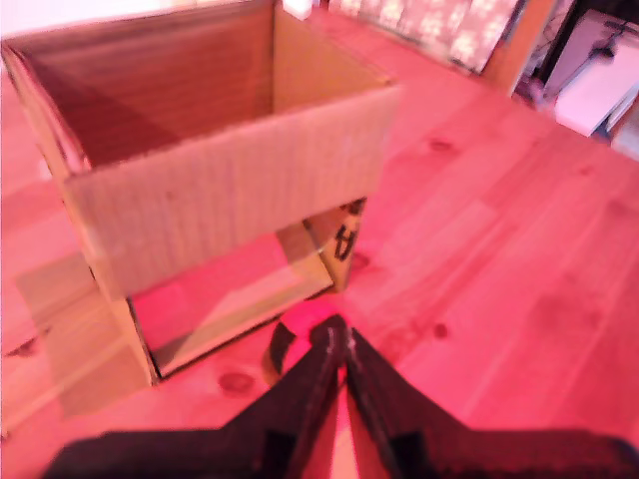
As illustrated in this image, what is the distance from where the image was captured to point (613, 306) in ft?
1.193

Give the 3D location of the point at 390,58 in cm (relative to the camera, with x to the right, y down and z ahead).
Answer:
(9.1, -24.7, 60.3)

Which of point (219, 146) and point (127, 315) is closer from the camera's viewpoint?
point (219, 146)

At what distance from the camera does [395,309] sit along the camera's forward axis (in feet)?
1.109

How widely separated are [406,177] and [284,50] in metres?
0.204

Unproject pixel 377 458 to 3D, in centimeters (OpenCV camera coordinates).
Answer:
(1.0, 3.8, 7.9)

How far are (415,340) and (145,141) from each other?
0.225 m

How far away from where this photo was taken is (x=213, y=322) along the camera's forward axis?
30.1 cm

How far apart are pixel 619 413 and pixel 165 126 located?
35.2cm

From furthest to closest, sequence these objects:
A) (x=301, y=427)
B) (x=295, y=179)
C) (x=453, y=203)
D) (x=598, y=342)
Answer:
(x=453, y=203) > (x=598, y=342) > (x=295, y=179) > (x=301, y=427)

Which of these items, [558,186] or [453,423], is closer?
[453,423]

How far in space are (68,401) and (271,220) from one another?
0.547 ft

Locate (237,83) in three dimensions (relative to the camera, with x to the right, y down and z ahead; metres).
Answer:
(-0.055, -0.103, 0.289)

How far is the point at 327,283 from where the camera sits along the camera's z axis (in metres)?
0.339

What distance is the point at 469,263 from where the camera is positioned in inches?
14.88

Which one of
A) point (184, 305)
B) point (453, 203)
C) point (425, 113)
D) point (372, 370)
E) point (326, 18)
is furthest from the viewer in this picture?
point (326, 18)

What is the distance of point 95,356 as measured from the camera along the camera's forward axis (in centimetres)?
28.8

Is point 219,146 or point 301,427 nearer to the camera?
point 301,427

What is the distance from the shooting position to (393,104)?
22.8cm

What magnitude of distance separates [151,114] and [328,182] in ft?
0.388

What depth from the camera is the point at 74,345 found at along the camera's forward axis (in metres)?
0.291

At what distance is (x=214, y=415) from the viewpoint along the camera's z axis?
0.892 ft
